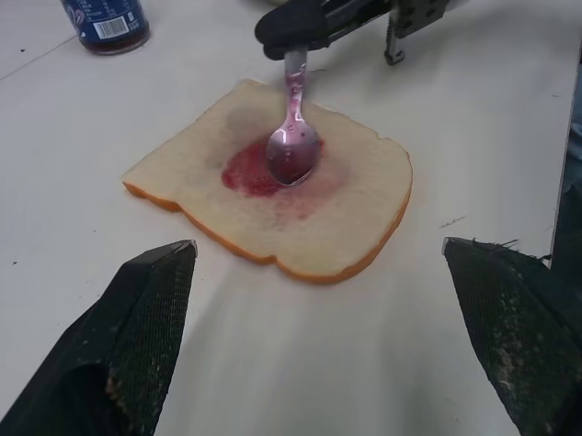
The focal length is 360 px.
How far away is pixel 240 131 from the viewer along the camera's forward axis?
208mm

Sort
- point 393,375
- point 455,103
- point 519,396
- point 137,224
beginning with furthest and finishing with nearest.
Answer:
point 455,103, point 137,224, point 393,375, point 519,396

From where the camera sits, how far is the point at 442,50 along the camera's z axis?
10.30 inches

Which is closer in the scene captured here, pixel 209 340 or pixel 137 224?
pixel 209 340

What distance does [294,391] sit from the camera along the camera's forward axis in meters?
0.130

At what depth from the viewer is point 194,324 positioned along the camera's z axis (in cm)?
15.0

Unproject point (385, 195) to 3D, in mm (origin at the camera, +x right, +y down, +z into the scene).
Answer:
(45, -11, 174)

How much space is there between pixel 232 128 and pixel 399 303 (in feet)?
0.436

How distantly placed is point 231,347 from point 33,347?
3.31 inches

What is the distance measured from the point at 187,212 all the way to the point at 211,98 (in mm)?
109

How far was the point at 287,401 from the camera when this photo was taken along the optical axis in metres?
0.128

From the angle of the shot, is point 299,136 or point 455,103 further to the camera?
point 455,103

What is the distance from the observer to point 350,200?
6.80 inches

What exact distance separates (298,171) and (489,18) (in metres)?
0.229

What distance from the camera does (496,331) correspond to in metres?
0.077

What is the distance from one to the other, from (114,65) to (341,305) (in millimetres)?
264

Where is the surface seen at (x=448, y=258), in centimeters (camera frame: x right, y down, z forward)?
(4.5, 1.2, 10.3)

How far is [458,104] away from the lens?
0.734ft

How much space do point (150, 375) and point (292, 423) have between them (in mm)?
72

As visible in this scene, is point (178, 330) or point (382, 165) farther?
point (382, 165)

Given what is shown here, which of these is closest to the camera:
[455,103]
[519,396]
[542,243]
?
[519,396]

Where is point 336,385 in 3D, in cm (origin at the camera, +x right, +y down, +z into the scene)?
(1.7, 6.1, 13.0)

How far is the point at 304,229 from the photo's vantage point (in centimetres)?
16.4
